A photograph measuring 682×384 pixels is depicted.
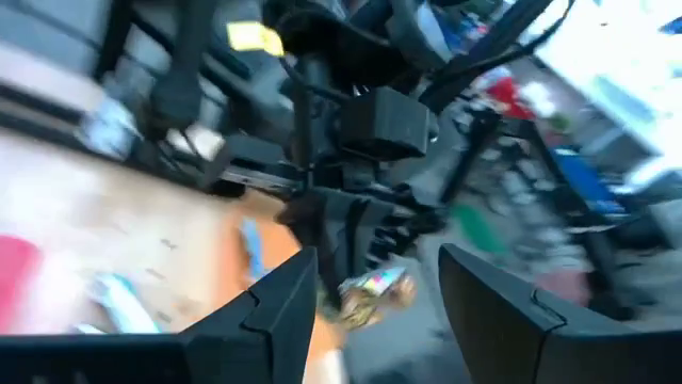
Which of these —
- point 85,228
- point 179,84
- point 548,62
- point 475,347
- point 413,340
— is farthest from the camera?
point 548,62

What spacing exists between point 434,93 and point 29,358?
58.9 cm

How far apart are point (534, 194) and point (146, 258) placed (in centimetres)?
389.7

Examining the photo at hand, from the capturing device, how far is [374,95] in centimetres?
21.9

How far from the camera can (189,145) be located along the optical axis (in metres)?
0.63

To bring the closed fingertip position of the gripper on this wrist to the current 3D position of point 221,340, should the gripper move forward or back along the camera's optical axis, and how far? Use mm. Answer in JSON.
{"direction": "back", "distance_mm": 67}

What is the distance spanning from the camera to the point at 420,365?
46.33 inches

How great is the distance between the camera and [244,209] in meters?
0.62

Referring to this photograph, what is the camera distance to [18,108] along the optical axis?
1.546ft

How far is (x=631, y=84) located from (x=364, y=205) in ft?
15.15

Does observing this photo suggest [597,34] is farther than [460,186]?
Yes

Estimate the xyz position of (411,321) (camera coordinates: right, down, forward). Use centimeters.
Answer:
(41.5, 76.8, 209.7)

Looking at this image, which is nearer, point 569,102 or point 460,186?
point 460,186

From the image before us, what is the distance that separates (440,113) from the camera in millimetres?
583

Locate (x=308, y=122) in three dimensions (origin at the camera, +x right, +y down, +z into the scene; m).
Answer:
(-0.026, -0.053, 0.251)

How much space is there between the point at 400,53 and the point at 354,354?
1.64 metres

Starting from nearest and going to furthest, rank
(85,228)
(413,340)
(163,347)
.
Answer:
(163,347)
(85,228)
(413,340)

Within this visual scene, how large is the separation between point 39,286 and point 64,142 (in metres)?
0.22

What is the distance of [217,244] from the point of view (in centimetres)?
55.4

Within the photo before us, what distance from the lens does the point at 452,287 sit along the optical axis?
0.09 m

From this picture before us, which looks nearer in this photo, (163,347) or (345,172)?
(163,347)

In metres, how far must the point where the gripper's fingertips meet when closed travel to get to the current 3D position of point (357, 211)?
0.13

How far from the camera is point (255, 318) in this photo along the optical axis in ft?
0.20

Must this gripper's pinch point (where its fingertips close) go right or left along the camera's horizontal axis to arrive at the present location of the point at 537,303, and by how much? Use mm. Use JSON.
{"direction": "right", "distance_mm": 28}

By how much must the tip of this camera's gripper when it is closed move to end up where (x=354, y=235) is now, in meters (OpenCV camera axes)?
(-0.003, 0.008, 0.127)

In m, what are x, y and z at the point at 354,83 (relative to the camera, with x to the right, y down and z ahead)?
(0.008, -0.088, 0.271)

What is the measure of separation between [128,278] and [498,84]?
4.74 metres
